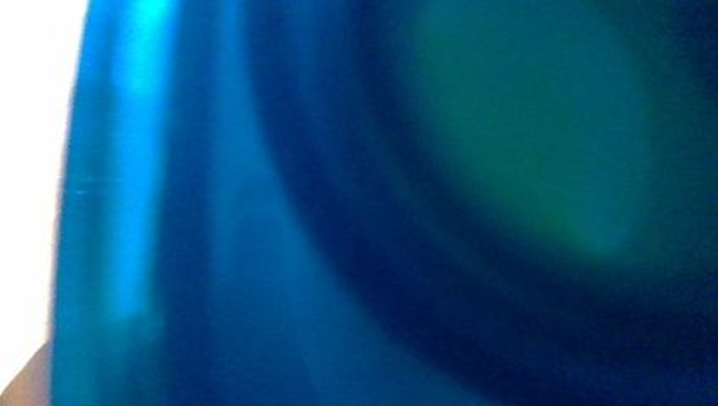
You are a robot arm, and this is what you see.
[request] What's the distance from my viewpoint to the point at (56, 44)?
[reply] 270 millimeters
